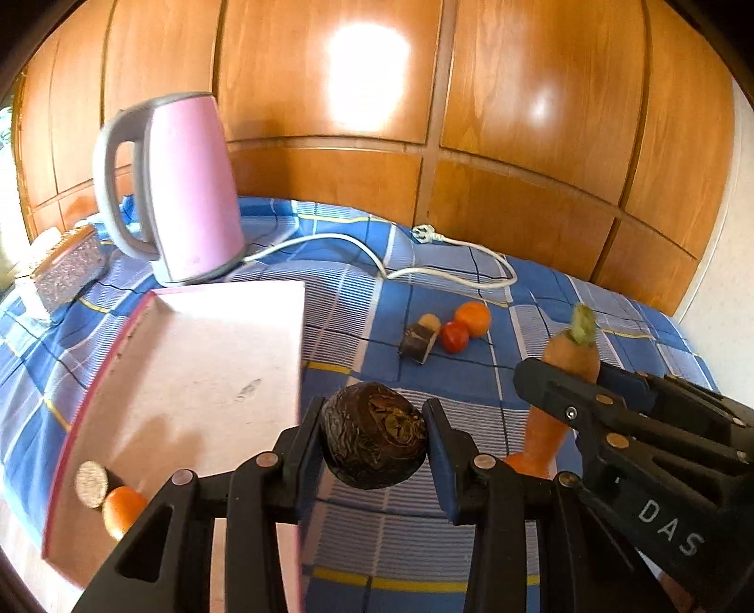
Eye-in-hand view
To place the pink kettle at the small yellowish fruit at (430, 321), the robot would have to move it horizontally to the right in the image.
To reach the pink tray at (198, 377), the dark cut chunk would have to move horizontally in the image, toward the left.
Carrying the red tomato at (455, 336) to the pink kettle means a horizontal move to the left in the frame.
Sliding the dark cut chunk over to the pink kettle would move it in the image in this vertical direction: up.
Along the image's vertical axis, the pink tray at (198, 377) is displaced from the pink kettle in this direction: down.
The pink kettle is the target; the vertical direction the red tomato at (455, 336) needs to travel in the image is up.
